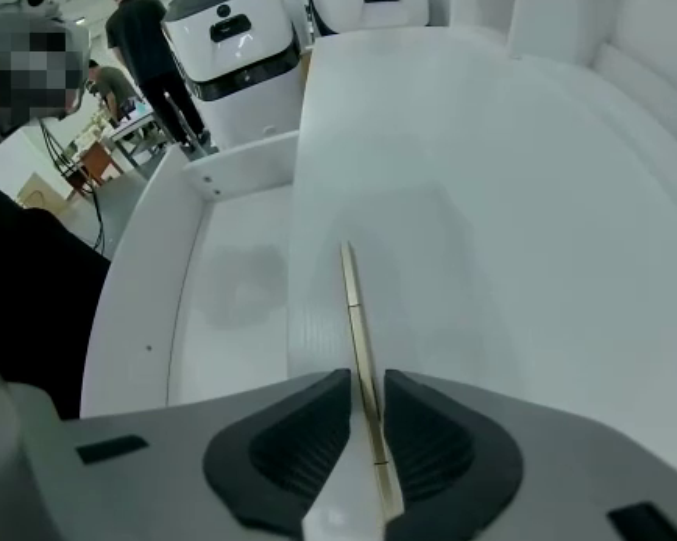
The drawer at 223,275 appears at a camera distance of 32 cm.
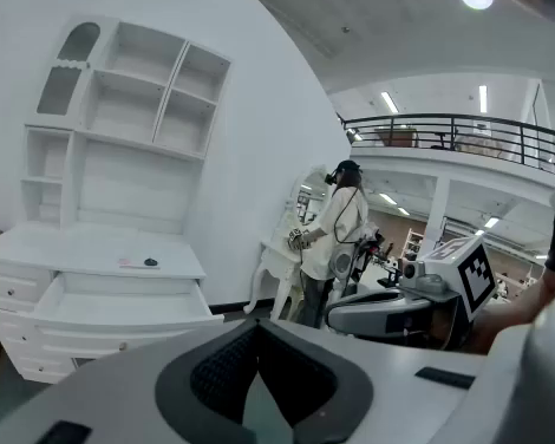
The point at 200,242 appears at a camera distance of 126 cm.
